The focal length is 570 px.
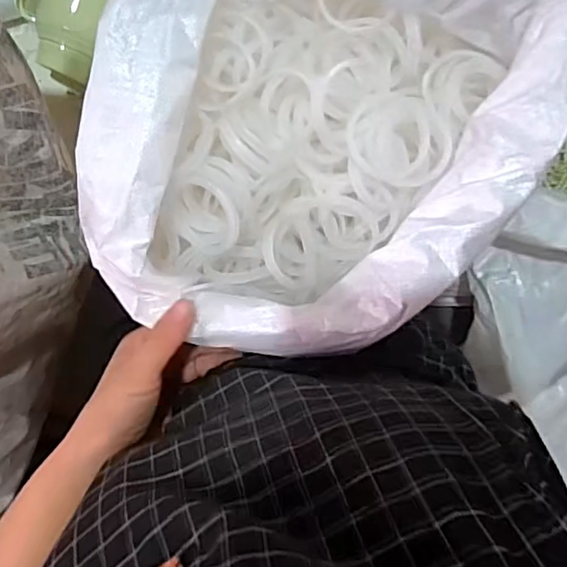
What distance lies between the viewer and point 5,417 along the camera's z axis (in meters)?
0.61

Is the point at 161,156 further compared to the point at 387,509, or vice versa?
the point at 161,156

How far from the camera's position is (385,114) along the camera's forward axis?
0.44 m

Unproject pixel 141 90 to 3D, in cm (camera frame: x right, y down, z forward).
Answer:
(-10.0, -13.6, 37.5)

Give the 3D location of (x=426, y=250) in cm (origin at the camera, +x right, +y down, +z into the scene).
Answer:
(8.8, -2.5, 38.7)

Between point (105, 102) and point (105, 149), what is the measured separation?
34 millimetres

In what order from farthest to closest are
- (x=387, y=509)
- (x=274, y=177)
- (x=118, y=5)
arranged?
(x=274, y=177) → (x=118, y=5) → (x=387, y=509)

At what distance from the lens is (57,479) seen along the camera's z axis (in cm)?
37.1

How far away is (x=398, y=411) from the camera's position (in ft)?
0.99

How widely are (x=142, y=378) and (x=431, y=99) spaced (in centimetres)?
30.0

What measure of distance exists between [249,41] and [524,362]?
1.06m

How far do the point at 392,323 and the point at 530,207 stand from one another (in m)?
0.86

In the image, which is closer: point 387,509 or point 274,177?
point 387,509

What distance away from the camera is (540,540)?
9.36 inches

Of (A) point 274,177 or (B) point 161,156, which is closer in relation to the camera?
(B) point 161,156

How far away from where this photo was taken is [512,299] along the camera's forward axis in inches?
50.13

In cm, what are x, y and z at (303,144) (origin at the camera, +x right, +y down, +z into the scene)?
(1.5, -11.4, 45.6)

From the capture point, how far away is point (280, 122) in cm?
44.5

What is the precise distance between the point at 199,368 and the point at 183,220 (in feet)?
0.39

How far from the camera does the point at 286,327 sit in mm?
388

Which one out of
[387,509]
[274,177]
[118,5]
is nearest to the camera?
[387,509]

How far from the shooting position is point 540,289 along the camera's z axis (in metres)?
1.28

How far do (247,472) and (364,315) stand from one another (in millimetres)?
133
